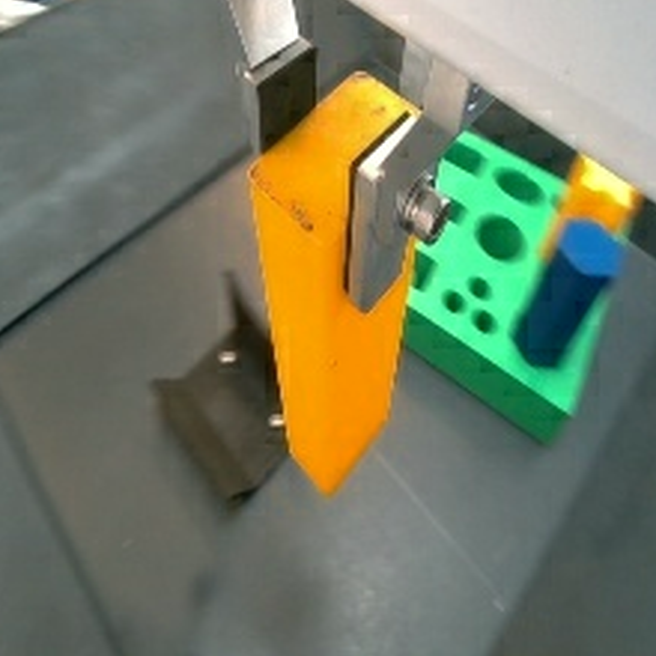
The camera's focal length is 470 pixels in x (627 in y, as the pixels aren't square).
The distance between the camera and the spot at (389, 517) comes out to 0.423m.
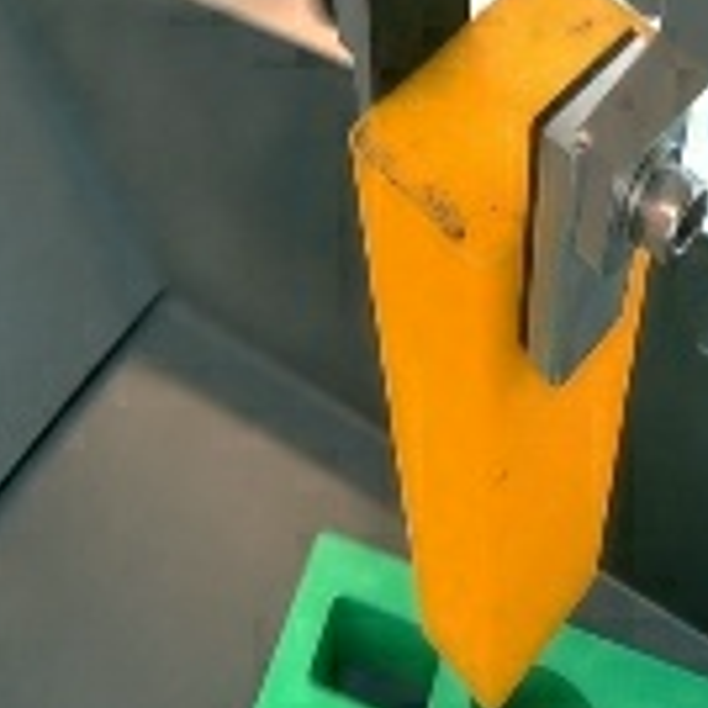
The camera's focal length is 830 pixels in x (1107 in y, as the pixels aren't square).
The distance between the camera and the spot at (124, 298) comes out to 0.522m.
